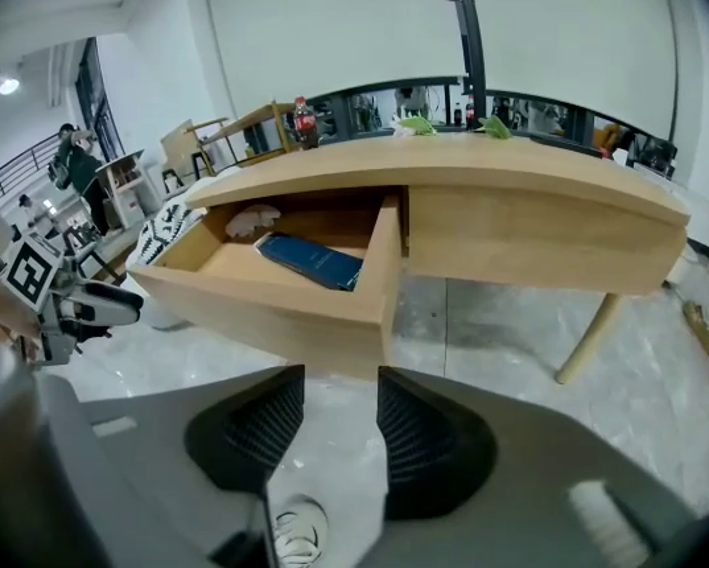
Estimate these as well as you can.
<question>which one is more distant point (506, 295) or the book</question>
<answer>point (506, 295)</answer>
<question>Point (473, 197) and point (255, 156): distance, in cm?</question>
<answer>143.6 cm</answer>
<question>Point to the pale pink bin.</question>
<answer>I can't tell, because I don't see any pale pink bin.</answer>
